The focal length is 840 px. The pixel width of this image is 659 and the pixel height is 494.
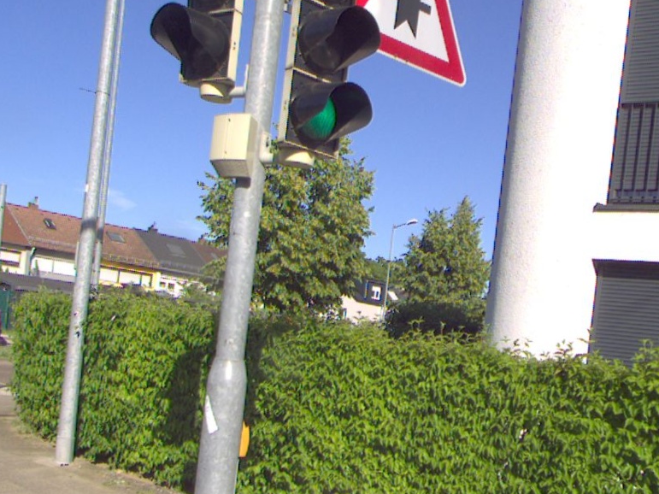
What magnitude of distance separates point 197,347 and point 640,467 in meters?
3.62

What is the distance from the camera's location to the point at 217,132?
11.1 feet

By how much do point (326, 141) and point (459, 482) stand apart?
2.88 metres

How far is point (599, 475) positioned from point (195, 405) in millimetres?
3307

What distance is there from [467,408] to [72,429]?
3858 mm

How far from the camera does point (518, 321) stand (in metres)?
9.01

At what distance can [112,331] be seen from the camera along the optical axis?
24.8 feet

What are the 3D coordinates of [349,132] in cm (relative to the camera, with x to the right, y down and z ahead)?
(8, -42, 330)

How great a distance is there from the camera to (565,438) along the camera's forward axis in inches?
195

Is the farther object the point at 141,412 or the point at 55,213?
the point at 55,213

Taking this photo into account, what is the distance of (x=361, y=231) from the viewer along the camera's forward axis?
2175cm

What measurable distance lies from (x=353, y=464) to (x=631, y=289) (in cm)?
405

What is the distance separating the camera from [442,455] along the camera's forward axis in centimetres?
545

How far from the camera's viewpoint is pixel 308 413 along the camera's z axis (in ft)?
20.0

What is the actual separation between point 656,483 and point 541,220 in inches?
181

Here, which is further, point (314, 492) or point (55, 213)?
point (55, 213)

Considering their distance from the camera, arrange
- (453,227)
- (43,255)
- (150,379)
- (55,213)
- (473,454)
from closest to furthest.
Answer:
(473,454) → (150,379) → (453,227) → (43,255) → (55,213)

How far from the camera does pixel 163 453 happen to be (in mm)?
7050

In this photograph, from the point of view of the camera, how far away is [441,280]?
31141 mm

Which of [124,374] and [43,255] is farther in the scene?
[43,255]

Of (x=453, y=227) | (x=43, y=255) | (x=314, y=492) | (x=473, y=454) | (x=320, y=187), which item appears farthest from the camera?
(x=43, y=255)

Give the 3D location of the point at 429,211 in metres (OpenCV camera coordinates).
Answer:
(3.71, -1.22, 31.31)

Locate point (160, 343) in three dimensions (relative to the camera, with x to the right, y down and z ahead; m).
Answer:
(-1.41, 0.78, 7.09)
